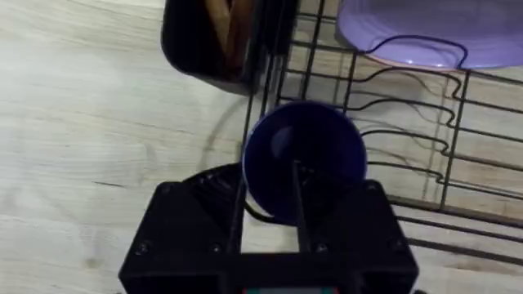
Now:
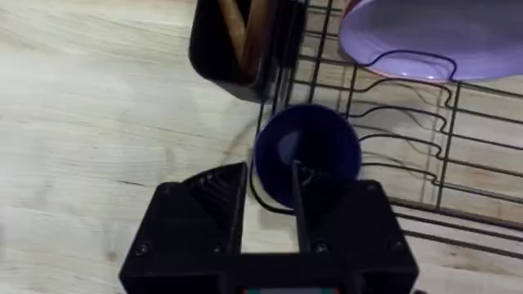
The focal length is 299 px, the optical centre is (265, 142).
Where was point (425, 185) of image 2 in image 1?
[428, 183]
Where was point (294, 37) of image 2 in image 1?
[286, 22]
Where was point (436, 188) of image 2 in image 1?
[441, 186]
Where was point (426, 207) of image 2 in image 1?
[430, 207]
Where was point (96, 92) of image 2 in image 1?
[64, 84]
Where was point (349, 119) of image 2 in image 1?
[347, 113]
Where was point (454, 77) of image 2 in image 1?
[464, 65]
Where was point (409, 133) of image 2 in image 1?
[412, 127]
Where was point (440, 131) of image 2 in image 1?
[446, 124]
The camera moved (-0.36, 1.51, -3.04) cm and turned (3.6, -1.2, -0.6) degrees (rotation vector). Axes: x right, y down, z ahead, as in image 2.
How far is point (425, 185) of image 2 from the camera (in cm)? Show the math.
Match in image 1: (428, 183)
Lens distortion: small
Without the rotation = (428, 183) rotated by (-3.6, 1.2, 0.6) degrees = (438, 205)
Shift in y = 205 − 185 = 20 px
Pixels from centre = 205 − 142 = 63 px
Depth = (focal length × move down − pixels from centre × move ahead) / shift = (299 × 1.51 − 63 × (-3.04)) / 20 = (451.49 − (-191.52)) / 20 = 643.01 / 20 = 32.2 cm
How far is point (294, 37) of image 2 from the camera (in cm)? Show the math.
Match in image 1: (286, 22)
Lens distortion: small
Without the rotation = (286, 22) rotated by (-3.6, 1.2, 0.6) degrees = (293, 43)
Shift in y = 43 − 37 = 6 px, too small to triangulate
Depth by eye ≈ 32.1 cm
